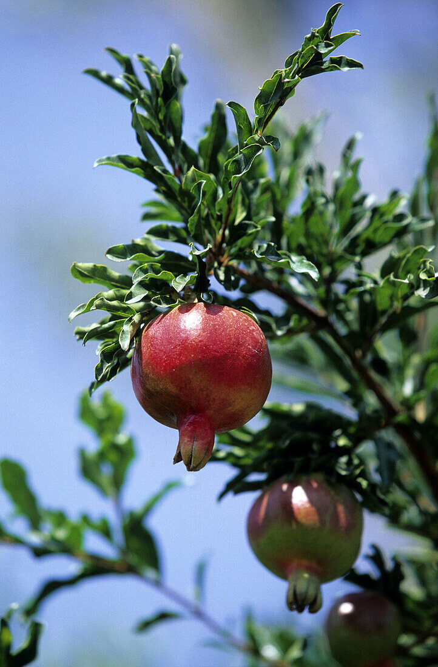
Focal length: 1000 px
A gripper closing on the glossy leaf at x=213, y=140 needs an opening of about 1.4 cm.
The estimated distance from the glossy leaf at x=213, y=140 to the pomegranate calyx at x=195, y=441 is 22.3 cm.
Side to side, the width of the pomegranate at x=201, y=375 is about 8.1 cm.
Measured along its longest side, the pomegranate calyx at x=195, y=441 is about 2.8 cm.
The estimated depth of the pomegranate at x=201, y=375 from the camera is 48.2 cm.
